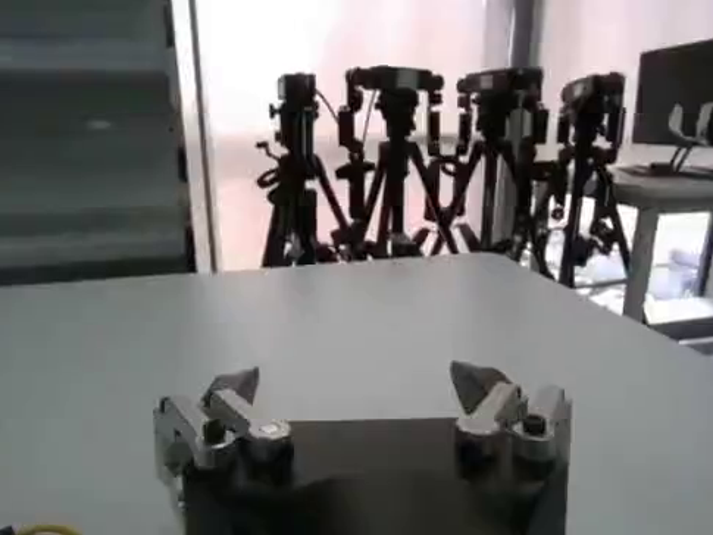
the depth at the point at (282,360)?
~0.350 metres
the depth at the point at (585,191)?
~1.326 metres
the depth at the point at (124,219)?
~1.159 metres
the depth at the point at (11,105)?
~1.169 metres
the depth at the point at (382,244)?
~1.252 metres
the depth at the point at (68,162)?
~1.228 metres
